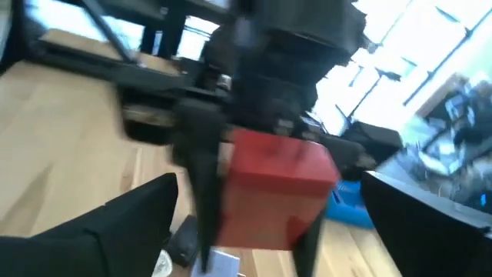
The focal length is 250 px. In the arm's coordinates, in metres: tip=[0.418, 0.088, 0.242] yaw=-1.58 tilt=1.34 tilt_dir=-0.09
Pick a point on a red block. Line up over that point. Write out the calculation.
Red block: pixel (276, 191)
Where the gripper would land: (275, 180)
Error right in the picture ~ 0.001 m
Error up in the picture ~ -0.005 m
Picture right, in the arm's axes = (cos(yaw), sin(yaw)) = (cos(-1.58), sin(-1.58)) = (-0.009, -1.000)
Picture up, in the arm's axes = (-sin(yaw), cos(yaw)) = (1.000, -0.009)
Move = error right * picture right + error up * picture up = 0.001 * (-0.009, -1.000) + (-0.005) * (1.000, -0.009) = (-0.005, -0.001) m
Target = tip + move = (0.418, 0.088) + (-0.005, -0.001) = (0.413, 0.087) m
Distance to move = sqrt((-0.005)**2 + (-0.001)**2) = 0.005 m
Lined up already (within 0.02 m)? 0.005 < 0.02, so yes
